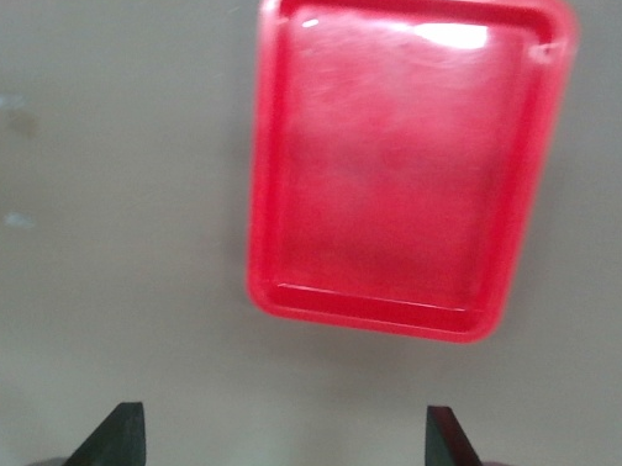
Prompt: depth check: the spot at pixel x=230, y=461 vs the spot at pixel x=107, y=91, which is farther
Response: the spot at pixel x=230, y=461

Prompt: depth check: the spot at pixel x=221, y=93 vs the spot at pixel x=436, y=379, which is farther
Response: the spot at pixel x=436, y=379

Prompt: depth check: the spot at pixel x=388, y=459 vs the spot at pixel x=621, y=245, which is farther
Response: the spot at pixel x=388, y=459

Prompt: Report the depth value at the spot at pixel x=553, y=380.
Response: about 20.7 inches

Prompt: How much is the distance from the spot at pixel x=621, y=245 to the spot at pixel x=230, y=461?
Response: about 21.0 inches

